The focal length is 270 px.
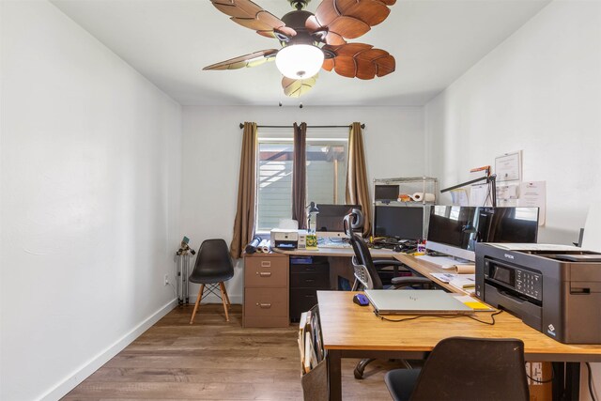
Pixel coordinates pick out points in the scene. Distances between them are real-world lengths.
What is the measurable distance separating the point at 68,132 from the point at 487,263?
273cm

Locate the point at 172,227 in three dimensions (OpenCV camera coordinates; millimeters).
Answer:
(-1601, 340, 3361)

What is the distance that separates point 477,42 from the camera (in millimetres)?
2121

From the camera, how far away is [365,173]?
11.3ft

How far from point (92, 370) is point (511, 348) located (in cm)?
271

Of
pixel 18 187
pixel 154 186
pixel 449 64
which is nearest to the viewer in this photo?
pixel 18 187

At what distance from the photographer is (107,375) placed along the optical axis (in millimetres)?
2066

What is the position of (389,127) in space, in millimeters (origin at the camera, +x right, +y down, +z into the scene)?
(1171, -967, 3553)

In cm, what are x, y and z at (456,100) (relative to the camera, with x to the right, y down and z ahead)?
(162, -103, 278)

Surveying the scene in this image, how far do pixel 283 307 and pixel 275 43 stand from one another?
2.51 meters

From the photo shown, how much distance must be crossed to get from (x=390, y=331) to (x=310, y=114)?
301 centimetres

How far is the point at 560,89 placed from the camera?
164 cm

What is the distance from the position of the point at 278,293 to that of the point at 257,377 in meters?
0.93

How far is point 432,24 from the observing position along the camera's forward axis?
1914 millimetres

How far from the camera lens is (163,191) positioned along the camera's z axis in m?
3.17

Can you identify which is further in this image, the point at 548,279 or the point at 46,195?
the point at 46,195

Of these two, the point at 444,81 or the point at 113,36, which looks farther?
the point at 444,81

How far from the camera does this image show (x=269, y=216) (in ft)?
12.1

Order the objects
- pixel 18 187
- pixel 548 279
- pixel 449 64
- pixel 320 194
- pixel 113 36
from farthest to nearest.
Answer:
pixel 320 194, pixel 449 64, pixel 113 36, pixel 18 187, pixel 548 279

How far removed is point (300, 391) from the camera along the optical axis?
74.9 inches

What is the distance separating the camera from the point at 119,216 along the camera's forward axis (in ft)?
7.88

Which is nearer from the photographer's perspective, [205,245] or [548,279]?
[548,279]

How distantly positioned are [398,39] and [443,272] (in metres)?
1.81
